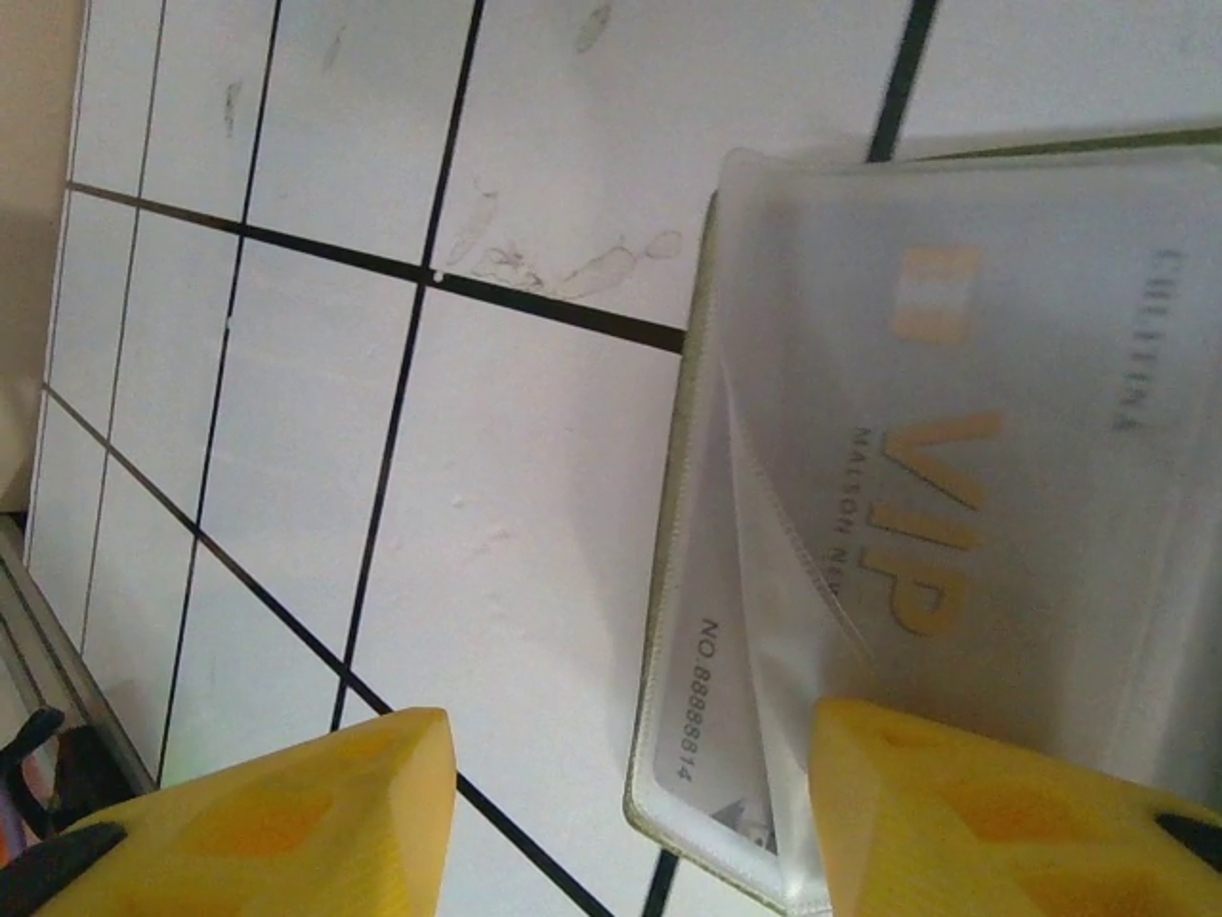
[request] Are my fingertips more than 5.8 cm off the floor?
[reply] no
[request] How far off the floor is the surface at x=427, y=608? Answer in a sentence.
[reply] Its height is 0.0 cm.
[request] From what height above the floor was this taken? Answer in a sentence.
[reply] The camera is at 10.1 cm.
